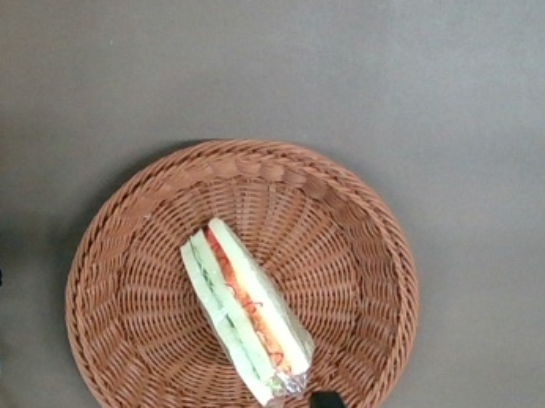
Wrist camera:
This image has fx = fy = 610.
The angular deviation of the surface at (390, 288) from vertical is 25 degrees.
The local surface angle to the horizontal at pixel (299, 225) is 4 degrees.
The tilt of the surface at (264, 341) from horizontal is 50 degrees.
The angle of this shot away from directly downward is 14 degrees.
